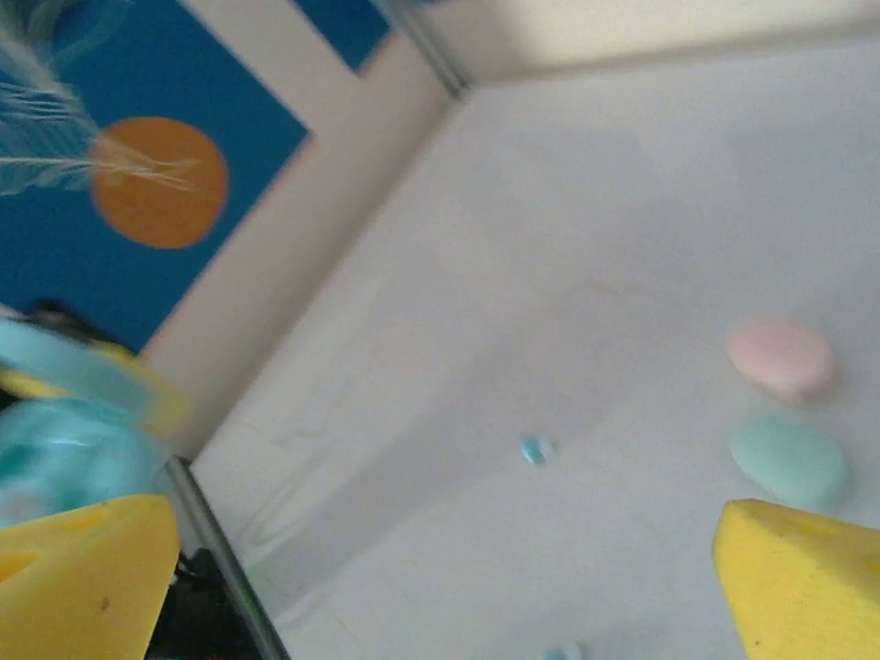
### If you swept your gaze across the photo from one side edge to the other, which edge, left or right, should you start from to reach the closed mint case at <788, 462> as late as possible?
left

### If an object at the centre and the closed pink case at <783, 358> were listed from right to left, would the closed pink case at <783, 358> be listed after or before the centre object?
before

